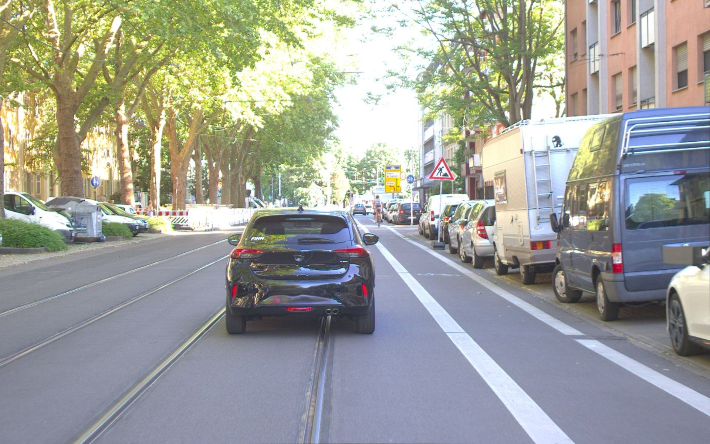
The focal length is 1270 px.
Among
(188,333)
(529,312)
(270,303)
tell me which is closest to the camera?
(270,303)

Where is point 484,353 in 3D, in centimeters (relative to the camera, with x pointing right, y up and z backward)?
(134, -137, -1287)

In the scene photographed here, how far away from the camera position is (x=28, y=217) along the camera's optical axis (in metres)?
42.7

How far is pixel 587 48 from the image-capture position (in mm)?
57133

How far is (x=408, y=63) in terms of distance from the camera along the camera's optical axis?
210 feet

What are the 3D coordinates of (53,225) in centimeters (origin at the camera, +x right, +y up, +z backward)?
(-939, -25, -3969)

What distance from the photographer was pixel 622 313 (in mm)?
16540

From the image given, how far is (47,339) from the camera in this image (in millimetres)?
14321

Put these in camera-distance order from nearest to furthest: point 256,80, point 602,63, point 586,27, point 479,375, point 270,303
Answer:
point 479,375
point 270,303
point 602,63
point 586,27
point 256,80

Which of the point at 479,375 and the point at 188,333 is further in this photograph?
the point at 188,333

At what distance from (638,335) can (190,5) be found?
35.1m

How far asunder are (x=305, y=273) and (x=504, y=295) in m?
8.04

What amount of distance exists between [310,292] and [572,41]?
5464 centimetres

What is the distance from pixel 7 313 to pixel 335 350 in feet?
21.8

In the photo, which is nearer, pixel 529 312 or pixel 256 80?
pixel 529 312

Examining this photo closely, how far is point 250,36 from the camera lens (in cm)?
5861

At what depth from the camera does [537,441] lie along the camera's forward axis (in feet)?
26.8

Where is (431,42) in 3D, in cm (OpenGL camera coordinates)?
(404, 887, -6470)

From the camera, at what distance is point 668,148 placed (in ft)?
52.3

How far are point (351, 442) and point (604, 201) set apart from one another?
9579 mm

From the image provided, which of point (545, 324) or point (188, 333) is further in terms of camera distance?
point (545, 324)

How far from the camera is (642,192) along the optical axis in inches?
630

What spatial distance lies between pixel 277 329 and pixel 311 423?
488cm
